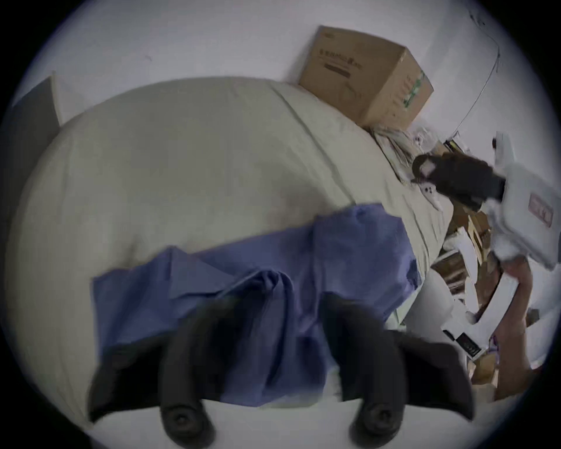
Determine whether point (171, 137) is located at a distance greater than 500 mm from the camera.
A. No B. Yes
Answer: A.
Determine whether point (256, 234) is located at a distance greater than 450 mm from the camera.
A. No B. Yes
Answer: A.
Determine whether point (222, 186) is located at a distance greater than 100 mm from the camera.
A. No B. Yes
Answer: B.
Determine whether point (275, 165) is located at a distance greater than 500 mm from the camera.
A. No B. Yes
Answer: A.
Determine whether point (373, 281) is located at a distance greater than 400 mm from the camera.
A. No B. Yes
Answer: A.
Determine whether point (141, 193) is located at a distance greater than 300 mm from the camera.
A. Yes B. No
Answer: B.
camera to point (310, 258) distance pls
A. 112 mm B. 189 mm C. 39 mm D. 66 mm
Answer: B.
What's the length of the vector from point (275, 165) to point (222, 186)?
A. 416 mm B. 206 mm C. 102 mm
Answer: C.
